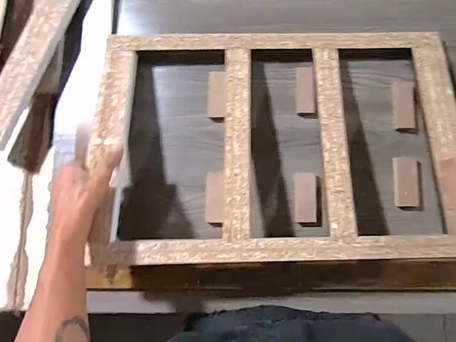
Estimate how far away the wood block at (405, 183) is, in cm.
65.0
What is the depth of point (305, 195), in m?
0.64
